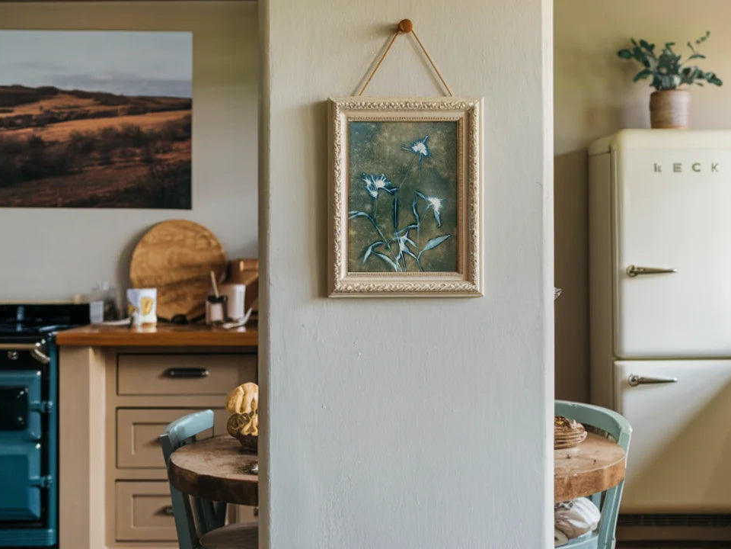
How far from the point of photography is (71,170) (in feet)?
14.0

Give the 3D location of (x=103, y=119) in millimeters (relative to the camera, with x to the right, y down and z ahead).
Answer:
(-1241, -736, 4258)

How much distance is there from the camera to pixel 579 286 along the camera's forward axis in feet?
13.4

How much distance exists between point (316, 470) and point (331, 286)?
15.3 inches

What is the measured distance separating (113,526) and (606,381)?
2.16m

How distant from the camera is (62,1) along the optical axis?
424cm

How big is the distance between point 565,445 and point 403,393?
74 cm

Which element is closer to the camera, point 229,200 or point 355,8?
point 355,8

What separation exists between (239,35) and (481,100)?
2.64 metres

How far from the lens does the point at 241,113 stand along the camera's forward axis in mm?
4227

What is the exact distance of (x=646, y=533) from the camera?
3.81 meters

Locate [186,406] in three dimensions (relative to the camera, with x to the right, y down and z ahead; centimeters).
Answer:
(-74, 54, 368)

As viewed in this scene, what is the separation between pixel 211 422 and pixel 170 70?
2.05 metres

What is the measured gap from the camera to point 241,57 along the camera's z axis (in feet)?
13.9

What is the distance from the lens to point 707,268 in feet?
11.9

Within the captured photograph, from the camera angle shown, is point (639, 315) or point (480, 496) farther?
point (639, 315)

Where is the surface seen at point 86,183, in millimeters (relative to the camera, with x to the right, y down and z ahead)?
(-1325, -433, 4266)

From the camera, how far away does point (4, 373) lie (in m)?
3.59

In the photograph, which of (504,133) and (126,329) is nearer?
(504,133)

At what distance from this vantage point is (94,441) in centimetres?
362

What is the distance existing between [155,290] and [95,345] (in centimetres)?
47
